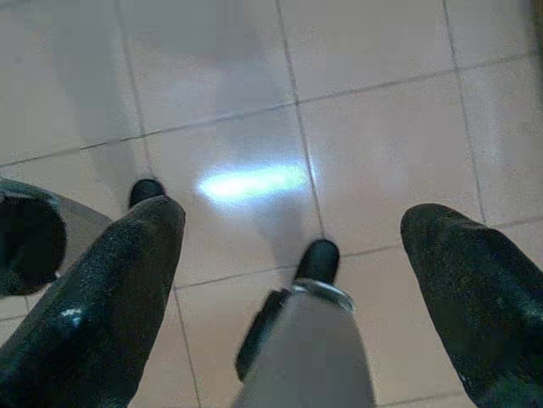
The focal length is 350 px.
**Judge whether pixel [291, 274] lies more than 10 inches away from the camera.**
yes

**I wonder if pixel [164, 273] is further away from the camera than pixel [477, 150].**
no

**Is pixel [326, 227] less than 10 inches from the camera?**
no

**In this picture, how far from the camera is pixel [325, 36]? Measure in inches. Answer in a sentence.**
Relative to the camera, pixel [325, 36] sits at a depth of 24.4 inches.

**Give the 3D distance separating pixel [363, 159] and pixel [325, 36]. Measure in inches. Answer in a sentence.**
The direct distance between pixel [363, 159] and pixel [325, 36] works out to 9.4 inches.

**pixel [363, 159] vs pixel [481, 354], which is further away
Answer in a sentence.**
Of the pair pixel [363, 159] and pixel [481, 354], the one farther out is pixel [363, 159].

